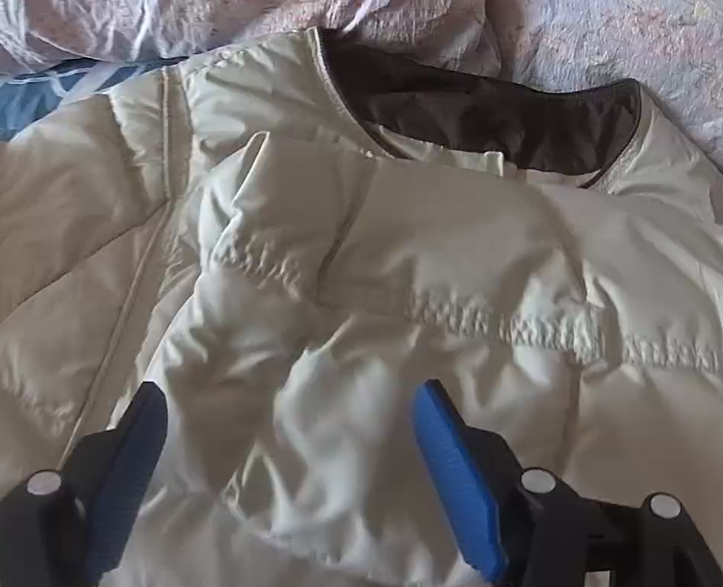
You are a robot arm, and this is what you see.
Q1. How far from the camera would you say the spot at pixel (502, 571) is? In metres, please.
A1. The spot at pixel (502, 571) lies at roughly 0.067 m from the camera.

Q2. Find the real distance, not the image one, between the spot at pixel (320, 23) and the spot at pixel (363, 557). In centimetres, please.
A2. The 3D distance between the spot at pixel (320, 23) and the spot at pixel (363, 557) comes to 27.0 cm.

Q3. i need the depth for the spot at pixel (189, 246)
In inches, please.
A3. The spot at pixel (189, 246) sits 7.5 in from the camera.

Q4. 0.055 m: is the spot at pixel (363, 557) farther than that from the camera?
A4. Yes.

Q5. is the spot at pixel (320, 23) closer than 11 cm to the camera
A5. No.

